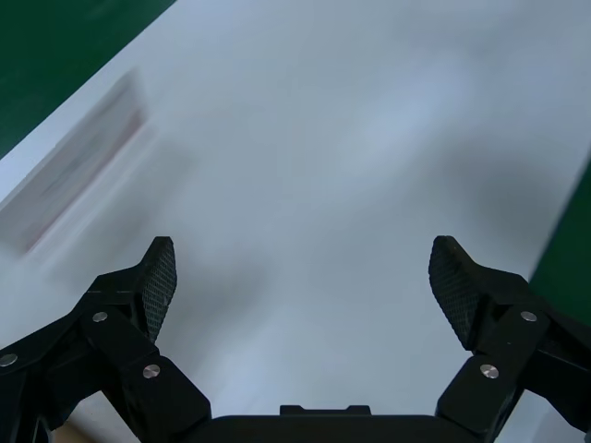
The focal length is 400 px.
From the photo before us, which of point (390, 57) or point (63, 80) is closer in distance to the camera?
point (63, 80)

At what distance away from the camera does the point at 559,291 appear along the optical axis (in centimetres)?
53.8

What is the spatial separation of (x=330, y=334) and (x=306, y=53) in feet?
1.033

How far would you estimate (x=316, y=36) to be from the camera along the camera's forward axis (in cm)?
47.5

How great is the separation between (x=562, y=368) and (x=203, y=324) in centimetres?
31.8

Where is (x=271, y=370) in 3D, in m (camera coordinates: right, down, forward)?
(-0.025, 0.146, 0.390)

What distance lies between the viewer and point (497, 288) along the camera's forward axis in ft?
0.407

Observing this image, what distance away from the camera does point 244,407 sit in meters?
0.376

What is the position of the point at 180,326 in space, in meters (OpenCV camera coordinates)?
(-0.107, 0.097, 0.365)

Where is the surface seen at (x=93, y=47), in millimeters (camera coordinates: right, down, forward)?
(-199, -171, 383)

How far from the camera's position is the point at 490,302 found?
0.120 metres

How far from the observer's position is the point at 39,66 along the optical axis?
1.186 ft

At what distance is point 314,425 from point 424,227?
437 mm

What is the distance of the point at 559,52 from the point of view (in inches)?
24.64

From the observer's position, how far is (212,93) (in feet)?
1.360

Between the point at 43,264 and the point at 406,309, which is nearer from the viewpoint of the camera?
the point at 43,264

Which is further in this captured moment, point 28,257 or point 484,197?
point 484,197

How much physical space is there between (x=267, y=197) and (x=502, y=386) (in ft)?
1.135

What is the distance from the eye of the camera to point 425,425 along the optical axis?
0.074m

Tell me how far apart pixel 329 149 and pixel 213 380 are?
270 millimetres

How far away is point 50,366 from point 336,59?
46.1 cm
